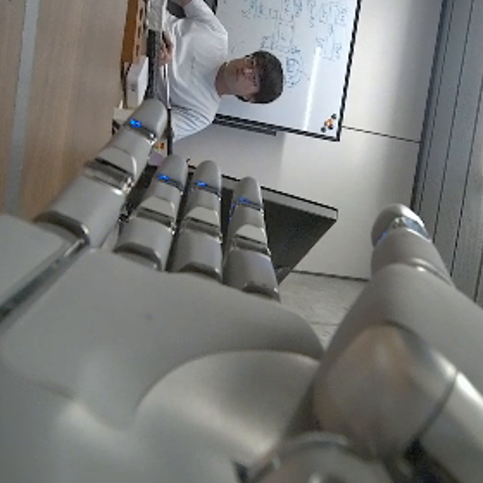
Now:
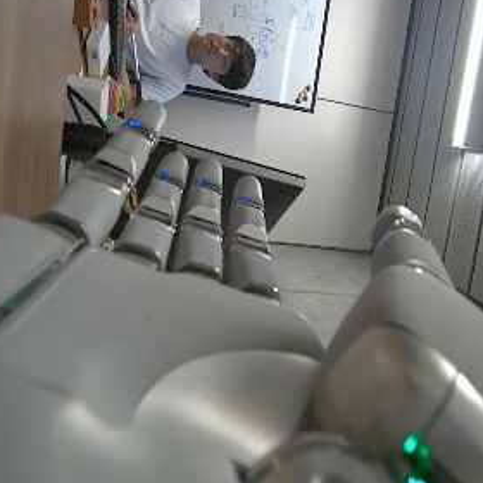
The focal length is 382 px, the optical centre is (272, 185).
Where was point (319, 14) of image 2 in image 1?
[345, 45]
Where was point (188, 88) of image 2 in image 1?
[218, 118]
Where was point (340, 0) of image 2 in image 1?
[366, 31]
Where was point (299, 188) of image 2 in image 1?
[330, 220]
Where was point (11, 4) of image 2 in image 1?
[72, 46]
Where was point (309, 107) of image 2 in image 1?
[335, 136]
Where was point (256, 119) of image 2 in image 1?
[281, 148]
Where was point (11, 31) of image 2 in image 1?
[70, 71]
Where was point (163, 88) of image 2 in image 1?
[192, 119]
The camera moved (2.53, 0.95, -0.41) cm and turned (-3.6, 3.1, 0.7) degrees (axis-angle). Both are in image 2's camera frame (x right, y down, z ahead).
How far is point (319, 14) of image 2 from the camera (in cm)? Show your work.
Same point in image 1: (345, 45)
Lens distortion: small, but non-square pixels can throw off triangulation
Estimated depth ≈ 207.8 cm
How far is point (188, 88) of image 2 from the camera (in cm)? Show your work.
Same point in image 1: (218, 118)
Lens distortion: small, but non-square pixels can throw off triangulation
Estimated depth ≈ 201.2 cm
